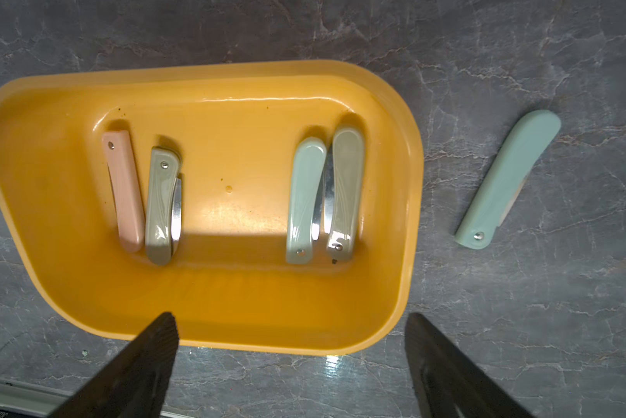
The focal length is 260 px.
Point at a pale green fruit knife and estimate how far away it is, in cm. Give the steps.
Pixel: (531, 136)
Edges: (490, 168), (521, 187)
Size in the image = sqrt((521 - 490)**2 + (187 - 168)**2) = 36 px
Actual size ~ 2.4 cm
Distance = focal length * actual size / size in the image = 260 * 2.4 / 36 = 17.3 cm
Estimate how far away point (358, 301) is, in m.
0.193
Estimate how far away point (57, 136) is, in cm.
18.1
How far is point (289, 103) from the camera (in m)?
0.186
